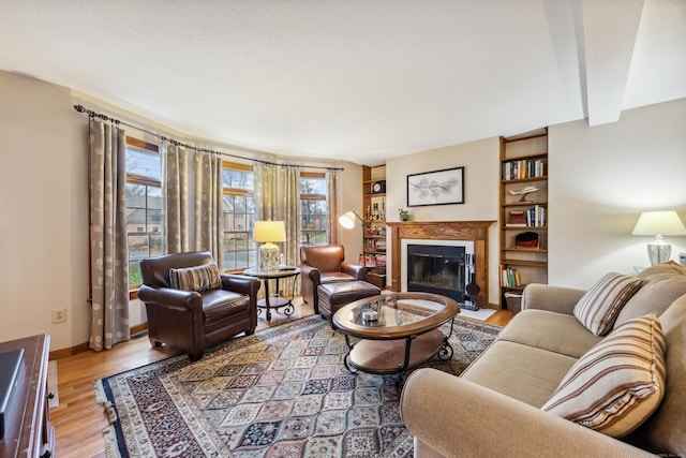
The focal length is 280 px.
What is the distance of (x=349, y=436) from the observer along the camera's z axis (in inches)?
60.7

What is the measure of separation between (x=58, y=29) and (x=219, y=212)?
2.27 metres

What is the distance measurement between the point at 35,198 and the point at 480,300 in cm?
490

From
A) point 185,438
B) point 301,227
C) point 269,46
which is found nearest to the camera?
point 185,438

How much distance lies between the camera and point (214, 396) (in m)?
1.92

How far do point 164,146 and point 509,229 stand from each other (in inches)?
178

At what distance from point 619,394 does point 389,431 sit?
1175mm

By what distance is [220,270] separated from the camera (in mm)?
3721

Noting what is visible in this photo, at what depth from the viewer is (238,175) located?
425cm

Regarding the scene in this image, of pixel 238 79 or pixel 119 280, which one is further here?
pixel 119 280

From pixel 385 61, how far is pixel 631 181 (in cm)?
304

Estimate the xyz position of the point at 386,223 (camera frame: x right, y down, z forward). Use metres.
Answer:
(0.76, -0.09, 5.00)

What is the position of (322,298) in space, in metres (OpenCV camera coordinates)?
(-0.25, 0.82, 3.37)

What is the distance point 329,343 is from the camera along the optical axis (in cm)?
272

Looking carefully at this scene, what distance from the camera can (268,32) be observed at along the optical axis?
178 cm

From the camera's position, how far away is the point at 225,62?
82.8 inches

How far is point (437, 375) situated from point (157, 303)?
8.33 ft

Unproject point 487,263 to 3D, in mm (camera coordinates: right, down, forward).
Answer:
(1992, 474, 3938)

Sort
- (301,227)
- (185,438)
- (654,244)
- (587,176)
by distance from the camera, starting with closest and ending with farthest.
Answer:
(185,438), (654,244), (587,176), (301,227)

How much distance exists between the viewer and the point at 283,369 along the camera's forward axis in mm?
2258

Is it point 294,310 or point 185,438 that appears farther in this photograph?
point 294,310

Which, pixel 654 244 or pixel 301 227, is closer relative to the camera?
pixel 654 244

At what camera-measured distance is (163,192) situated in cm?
330
